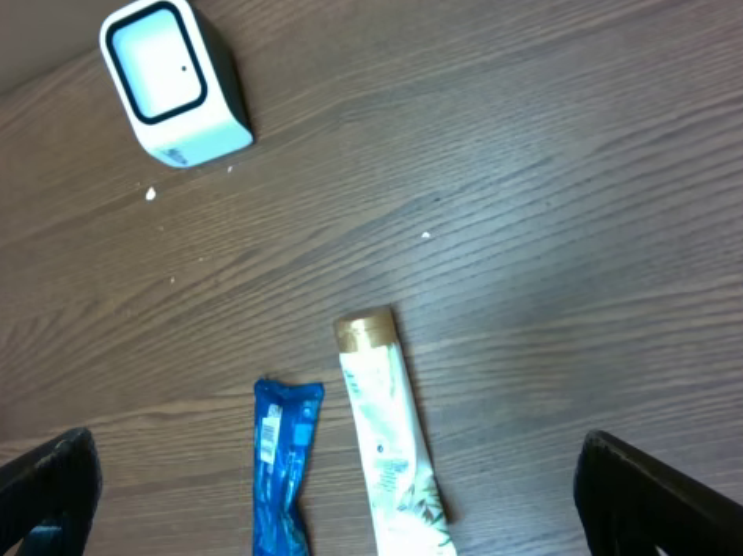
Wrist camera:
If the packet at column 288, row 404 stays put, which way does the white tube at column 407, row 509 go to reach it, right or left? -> left
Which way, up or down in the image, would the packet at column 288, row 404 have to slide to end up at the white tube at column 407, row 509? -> down
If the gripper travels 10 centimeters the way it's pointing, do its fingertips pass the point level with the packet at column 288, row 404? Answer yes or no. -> no
